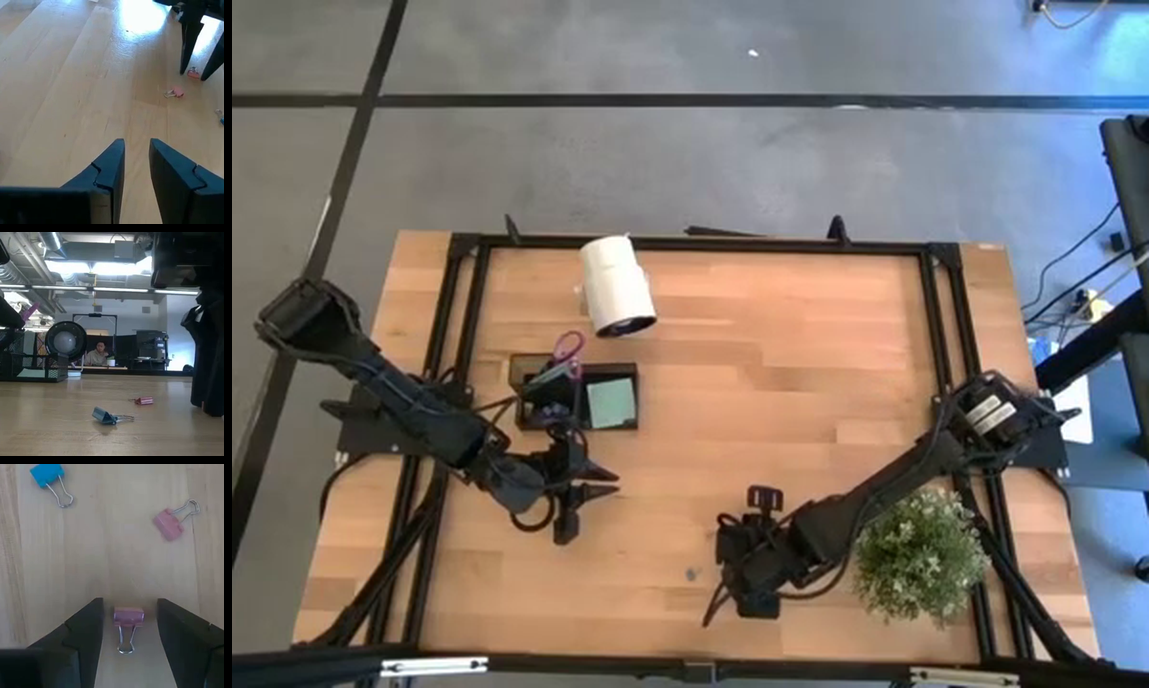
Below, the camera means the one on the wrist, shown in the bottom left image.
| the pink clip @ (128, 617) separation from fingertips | 1.6 cm |
